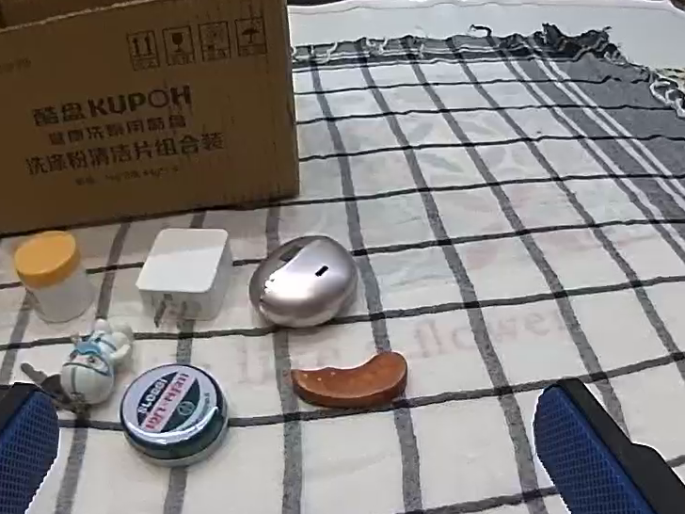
If this photo were turned upside down, would the white charger show up to the right or left of the yellow-lidded jar? -> Left
If you tore the picture into two strips with a vertical tear separating the white charger from the yellow-lidded jar, which strip would the yellow-lidded jar be on, the right or left strip? -> Left
Would it be wrong to call the yellow-lidded jar the larger one compared with the cardboard box located at (135,90)? -> Yes
Which side of the image is free of the cardboard box located at (135,90), right or left? -> Right
Is it a mistake to try to cover the cardboard box located at (135,90) with a cloth cut exactly to the outline of the white charger? -> Yes
Which direction, right or left, would you tug the cardboard box located at (135,90) to get it nearer the middle of the image? -> Right
